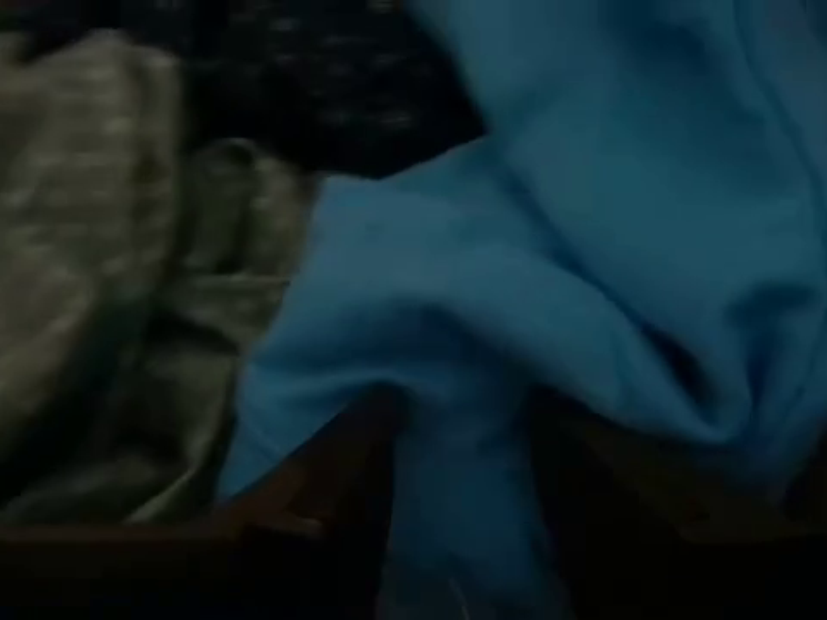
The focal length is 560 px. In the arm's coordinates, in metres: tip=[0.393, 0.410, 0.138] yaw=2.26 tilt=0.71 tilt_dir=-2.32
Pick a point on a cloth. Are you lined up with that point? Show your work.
Cloth: at (455, 433)
Where the gripper would land if lowered vertically: (476, 412)
Error right in the image ≈ -0.004 m
Error up in the image ≈ -0.005 m
Image right, in the arm's axes = (cos(yaw), sin(yaw)) = (cos(2.26), sin(2.26)) = (-0.636, 0.772)
Image up, in the arm's axes = (-sin(yaw), cos(yaw)) = (-0.772, -0.636)
Move = error right × image right + error up × image up = -0.004 × (-0.636, 0.772) + (-0.005) × (-0.772, -0.636) = (0.006, 0.000) m
Target = tip + move = (0.393, 0.410) + (0.006, 0.000) = (0.399, 0.410) m
Distance to move = √(0.006² + 0.000²) = 0.006 m
Lined up (within 0.02 m)? 0.006 < 0.02, so yes
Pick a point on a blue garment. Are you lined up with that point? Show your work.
Blue garment: at (610, 226)
Where the gripper would land if lowered vertically: (476, 412)
Error right in the image ≈ 0.024 m
Error up in the image ≈ 0.027 m
Image right, in the arm's axes = (cos(yaw), sin(yaw)) = (cos(2.26), sin(2.26)) = (-0.636, 0.772)
Image up, in the arm's axes = (-sin(yaw), cos(yaw)) = (-0.772, -0.636)
Move = error right × image right + error up × image up = 0.024 × (-0.636, 0.772) + 0.027 × (-0.772, -0.636) = (-0.036, 0.001) m
Target = tip + move = (0.393, 0.410) + (-0.036, 0.001) = (0.357, 0.411) m
Distance to move = √((-0.036)² + 0.001²) = 0.036 m
Lined up (within 0.02 m)? 0.036 ≥ 0.02, so no
